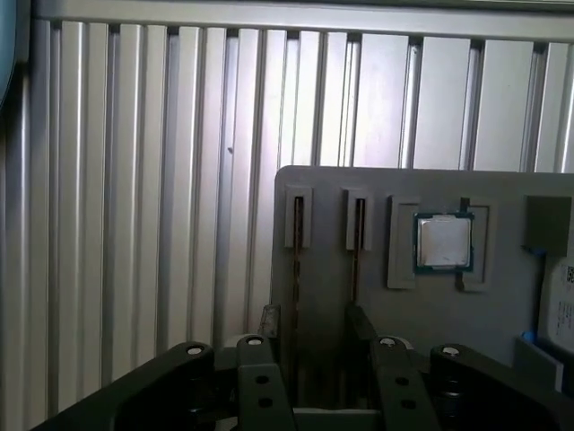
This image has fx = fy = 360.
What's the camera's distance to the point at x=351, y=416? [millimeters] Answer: approx. 82 millimeters
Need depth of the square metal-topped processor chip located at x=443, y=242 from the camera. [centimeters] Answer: approx. 21.6 centimeters
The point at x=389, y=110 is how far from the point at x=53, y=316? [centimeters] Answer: approx. 27.3 centimeters
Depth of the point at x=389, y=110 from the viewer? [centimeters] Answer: approx. 22.9 centimeters
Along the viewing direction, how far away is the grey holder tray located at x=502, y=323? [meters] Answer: approx. 0.228 meters
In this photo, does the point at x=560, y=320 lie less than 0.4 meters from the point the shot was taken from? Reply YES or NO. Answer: YES
